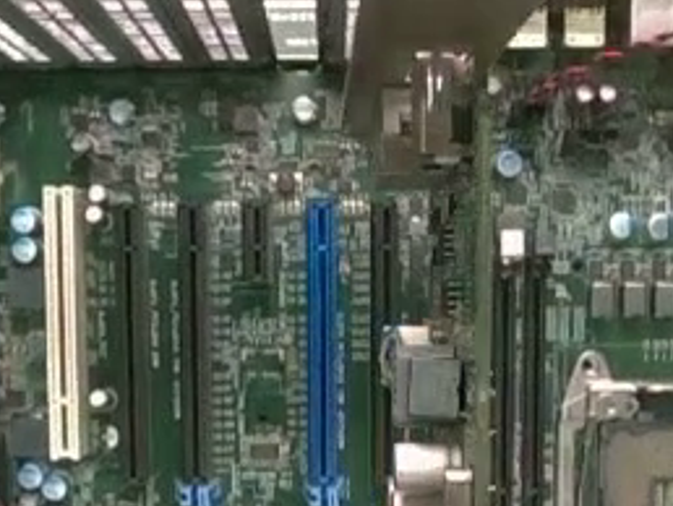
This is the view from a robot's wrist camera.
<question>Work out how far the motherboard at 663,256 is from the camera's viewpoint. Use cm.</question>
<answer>Depth: 33.4 centimeters.</answer>
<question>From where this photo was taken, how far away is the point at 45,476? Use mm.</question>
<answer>That's 328 millimeters.</answer>
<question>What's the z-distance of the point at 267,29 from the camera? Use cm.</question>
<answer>29.2 centimeters or so.</answer>
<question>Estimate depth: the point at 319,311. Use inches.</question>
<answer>About 13.0 inches.</answer>
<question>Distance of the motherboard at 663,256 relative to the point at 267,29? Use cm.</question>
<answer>It's about 14.6 centimeters.</answer>
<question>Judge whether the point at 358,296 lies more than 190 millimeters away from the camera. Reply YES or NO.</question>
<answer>YES</answer>
